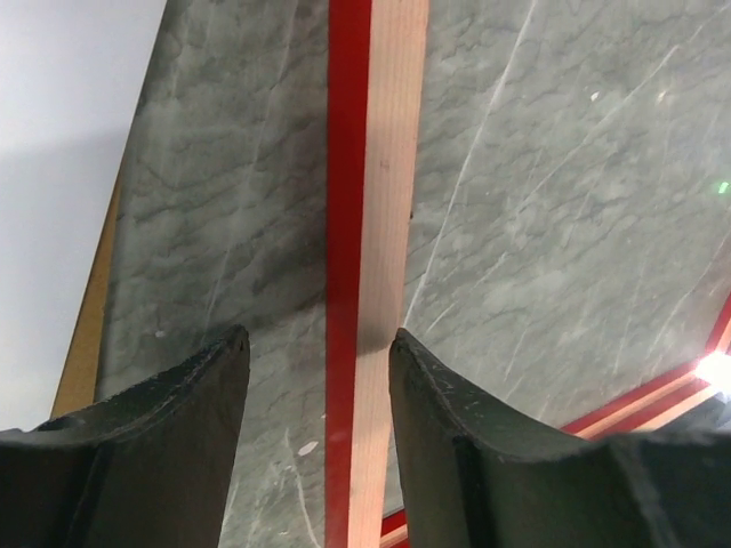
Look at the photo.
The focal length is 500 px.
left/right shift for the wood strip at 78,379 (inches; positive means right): -2.5
